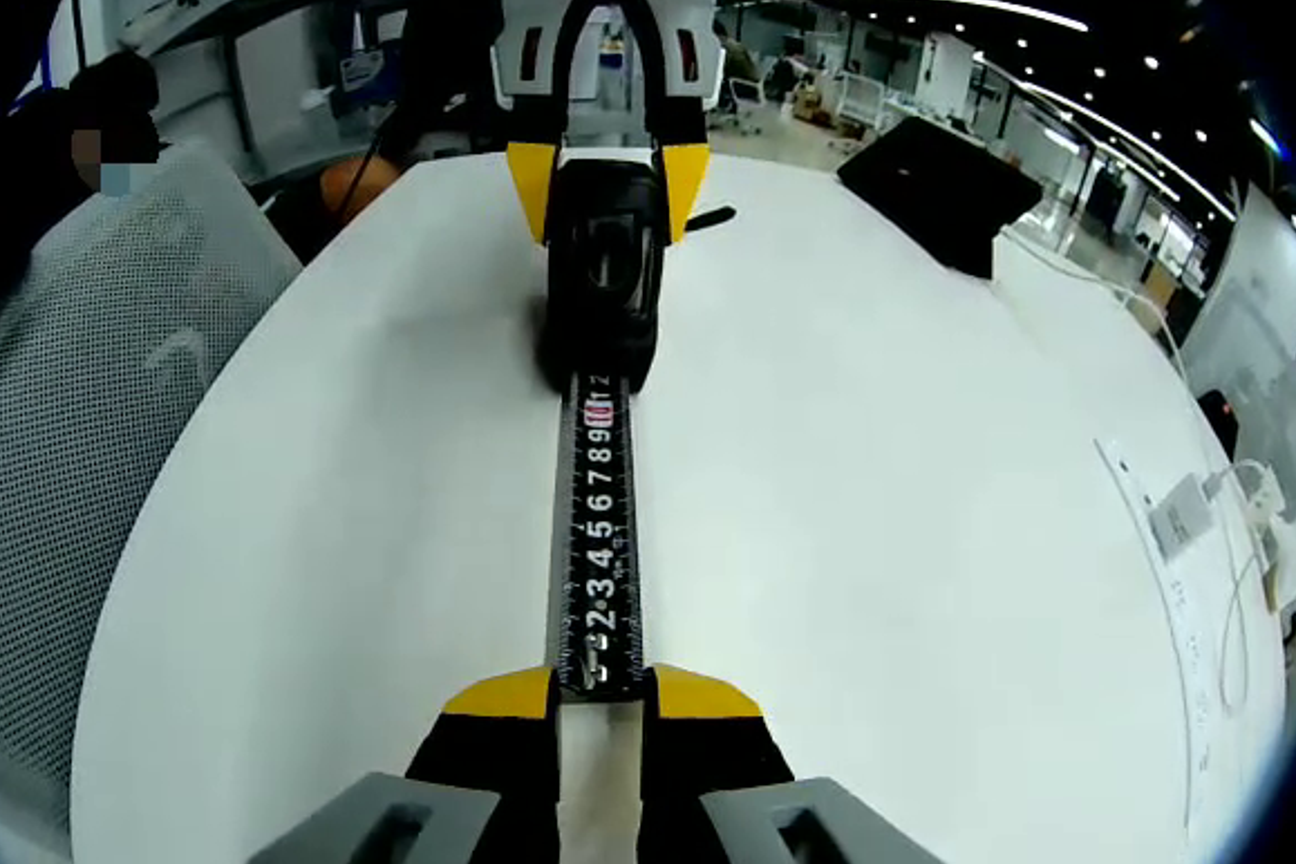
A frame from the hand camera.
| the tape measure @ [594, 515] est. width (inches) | 1.0 |
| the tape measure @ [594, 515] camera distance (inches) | 5.8 |
